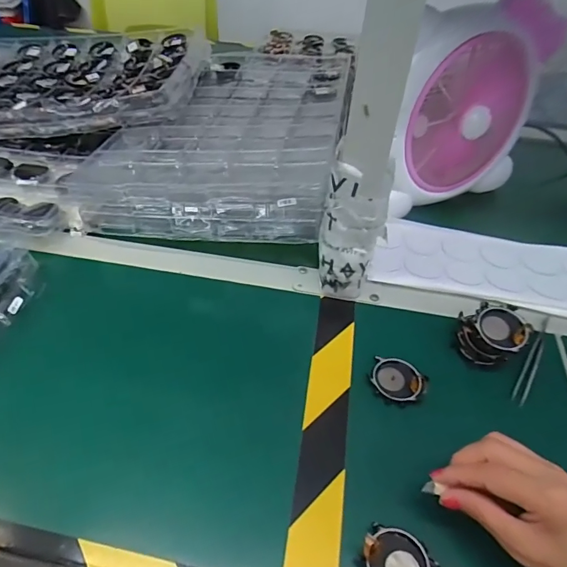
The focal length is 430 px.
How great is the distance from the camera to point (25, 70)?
732 millimetres

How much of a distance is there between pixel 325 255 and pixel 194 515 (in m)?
0.304

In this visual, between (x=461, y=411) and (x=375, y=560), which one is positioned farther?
(x=461, y=411)

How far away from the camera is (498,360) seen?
0.435m

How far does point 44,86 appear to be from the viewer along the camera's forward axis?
691 millimetres

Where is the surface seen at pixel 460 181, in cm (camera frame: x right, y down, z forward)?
(24.2, -14.0, 61.1)

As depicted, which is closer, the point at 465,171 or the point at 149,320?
the point at 149,320

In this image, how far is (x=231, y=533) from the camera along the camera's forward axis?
439 mm

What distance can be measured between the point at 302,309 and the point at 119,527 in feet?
0.963

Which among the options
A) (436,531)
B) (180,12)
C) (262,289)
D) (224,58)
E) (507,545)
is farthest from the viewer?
(180,12)

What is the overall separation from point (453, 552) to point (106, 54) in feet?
2.834

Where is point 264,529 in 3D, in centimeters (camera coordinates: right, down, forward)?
(-2.0, 24.6, 43.4)

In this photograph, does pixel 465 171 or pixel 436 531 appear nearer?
pixel 436 531

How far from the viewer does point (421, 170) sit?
1.913 ft

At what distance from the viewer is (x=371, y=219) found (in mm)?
407

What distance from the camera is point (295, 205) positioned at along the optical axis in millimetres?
455

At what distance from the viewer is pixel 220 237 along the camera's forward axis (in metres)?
0.502

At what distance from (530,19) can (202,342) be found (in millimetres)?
527

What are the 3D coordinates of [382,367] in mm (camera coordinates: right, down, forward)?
(96, 82, 428)

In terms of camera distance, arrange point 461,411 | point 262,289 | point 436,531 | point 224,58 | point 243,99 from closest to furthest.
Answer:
point 436,531, point 461,411, point 262,289, point 243,99, point 224,58

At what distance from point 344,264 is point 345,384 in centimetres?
12.1

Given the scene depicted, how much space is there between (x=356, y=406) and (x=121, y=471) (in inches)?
10.45

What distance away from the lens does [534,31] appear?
50.8cm
